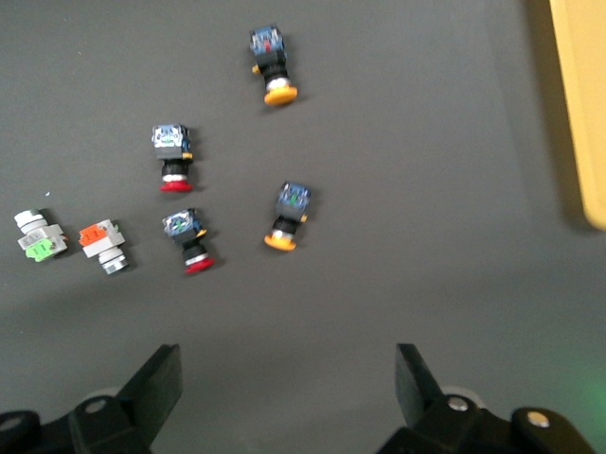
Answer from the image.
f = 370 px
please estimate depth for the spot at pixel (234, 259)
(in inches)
18.7 inches
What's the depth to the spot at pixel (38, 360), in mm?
505 millimetres
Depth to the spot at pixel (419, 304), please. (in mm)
478 millimetres
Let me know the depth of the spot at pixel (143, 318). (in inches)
19.3 inches
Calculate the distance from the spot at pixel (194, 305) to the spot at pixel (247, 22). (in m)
0.358 metres
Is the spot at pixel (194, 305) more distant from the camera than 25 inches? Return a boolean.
false
